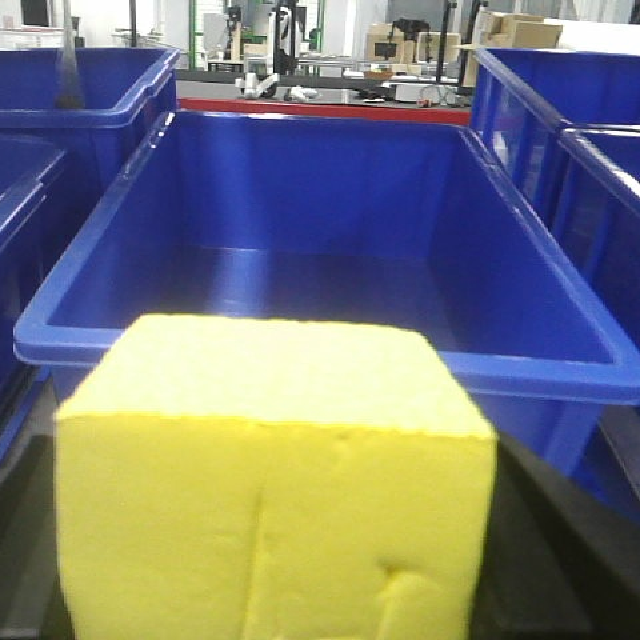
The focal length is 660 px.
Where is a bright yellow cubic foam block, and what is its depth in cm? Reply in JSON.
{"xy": [271, 479], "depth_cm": 7.5}
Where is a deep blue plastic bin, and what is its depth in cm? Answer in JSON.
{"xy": [535, 94], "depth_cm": 99.2}
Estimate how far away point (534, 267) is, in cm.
46.8
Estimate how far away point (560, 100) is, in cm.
144.5
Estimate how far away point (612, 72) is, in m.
1.42
